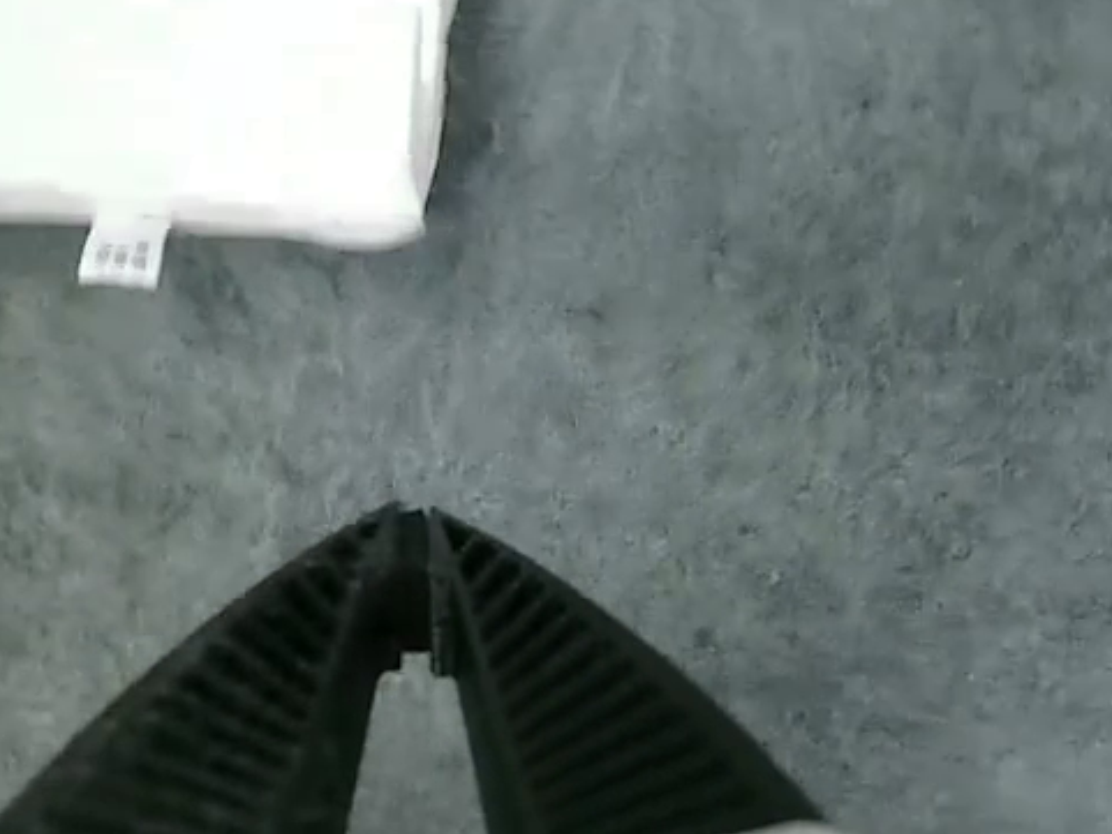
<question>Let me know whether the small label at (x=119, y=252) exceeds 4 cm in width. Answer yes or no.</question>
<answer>no</answer>
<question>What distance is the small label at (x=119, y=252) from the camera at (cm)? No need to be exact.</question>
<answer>about 21 cm</answer>
